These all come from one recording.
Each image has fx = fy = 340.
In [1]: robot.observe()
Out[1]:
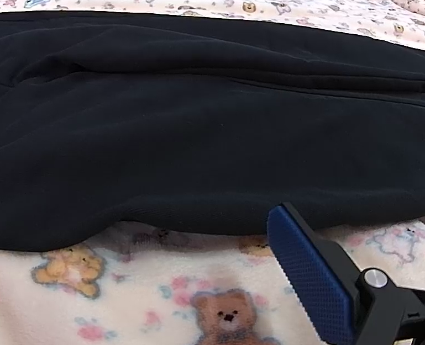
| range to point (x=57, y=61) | 25 cm |
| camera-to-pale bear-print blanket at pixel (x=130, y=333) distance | 11 cm |
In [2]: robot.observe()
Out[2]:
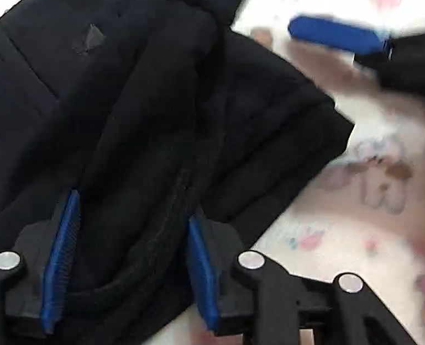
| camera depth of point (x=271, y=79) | 13 cm |
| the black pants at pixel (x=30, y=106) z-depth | 13 cm |
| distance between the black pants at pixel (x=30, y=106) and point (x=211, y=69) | 8 cm |
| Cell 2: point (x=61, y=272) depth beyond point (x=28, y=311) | 2 cm |
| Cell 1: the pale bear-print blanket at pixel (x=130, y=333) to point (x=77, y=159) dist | 9 cm |
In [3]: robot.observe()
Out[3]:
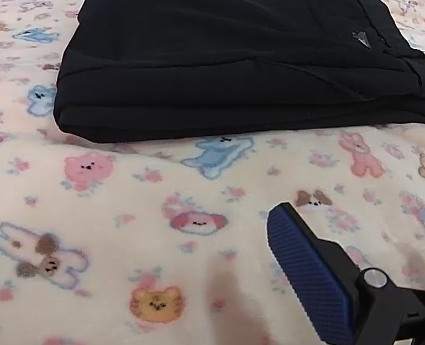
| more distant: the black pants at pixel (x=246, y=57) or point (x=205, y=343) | The black pants at pixel (x=246, y=57) |
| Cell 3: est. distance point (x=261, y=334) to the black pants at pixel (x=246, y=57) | 17 cm |
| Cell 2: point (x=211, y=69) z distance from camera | 11 cm |
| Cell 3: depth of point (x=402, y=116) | 25 cm |
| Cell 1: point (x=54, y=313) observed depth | 11 cm |
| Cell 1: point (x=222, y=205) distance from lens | 15 cm |
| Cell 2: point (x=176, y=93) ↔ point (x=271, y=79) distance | 5 cm |
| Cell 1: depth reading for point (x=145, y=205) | 14 cm |
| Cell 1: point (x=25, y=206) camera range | 13 cm |
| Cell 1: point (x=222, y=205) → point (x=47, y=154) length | 9 cm |
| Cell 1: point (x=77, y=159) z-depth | 16 cm |
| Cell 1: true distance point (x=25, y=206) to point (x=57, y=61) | 16 cm |
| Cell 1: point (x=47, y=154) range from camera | 16 cm |
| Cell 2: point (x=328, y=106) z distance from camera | 13 cm |
